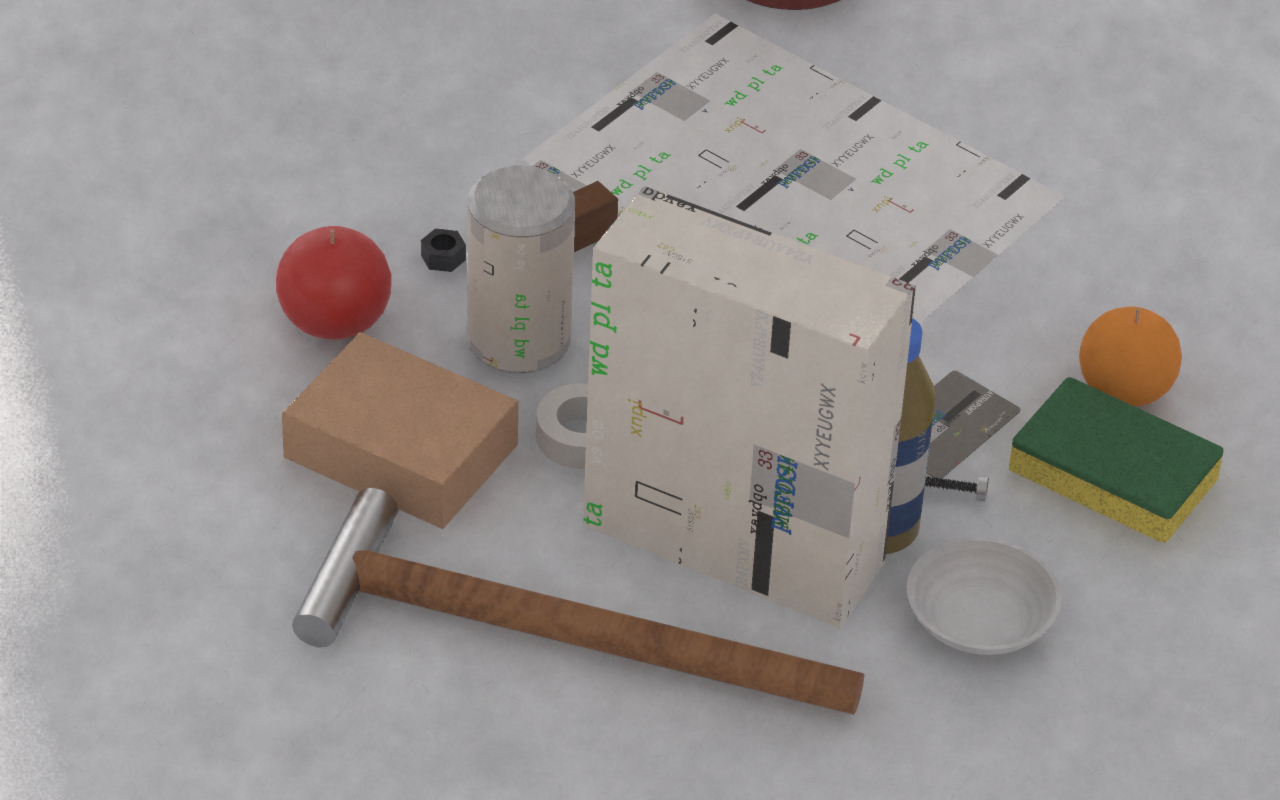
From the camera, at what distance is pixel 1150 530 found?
2.392 m

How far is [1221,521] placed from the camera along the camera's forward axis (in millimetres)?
2411

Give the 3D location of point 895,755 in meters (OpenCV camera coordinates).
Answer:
(0.147, 0.204, 2.264)

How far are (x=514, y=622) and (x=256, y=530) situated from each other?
179mm

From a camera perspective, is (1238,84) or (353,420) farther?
(1238,84)

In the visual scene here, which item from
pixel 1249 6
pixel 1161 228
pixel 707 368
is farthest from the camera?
pixel 1249 6

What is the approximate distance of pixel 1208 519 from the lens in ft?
7.912

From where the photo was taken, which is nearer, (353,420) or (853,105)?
(353,420)

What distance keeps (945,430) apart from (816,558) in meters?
0.191

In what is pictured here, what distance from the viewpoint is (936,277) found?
2.563 meters

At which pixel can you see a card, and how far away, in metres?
(963, 421), 2.465 metres

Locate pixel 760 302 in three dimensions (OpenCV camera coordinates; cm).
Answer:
(6.7, -5.4, 220.4)

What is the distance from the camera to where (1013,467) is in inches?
95.66

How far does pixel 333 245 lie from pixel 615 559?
0.911 ft

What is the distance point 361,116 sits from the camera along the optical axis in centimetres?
266.1

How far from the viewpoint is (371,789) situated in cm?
223.1

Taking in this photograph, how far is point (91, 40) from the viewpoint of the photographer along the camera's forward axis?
271.0cm

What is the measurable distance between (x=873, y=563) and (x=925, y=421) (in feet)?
0.315
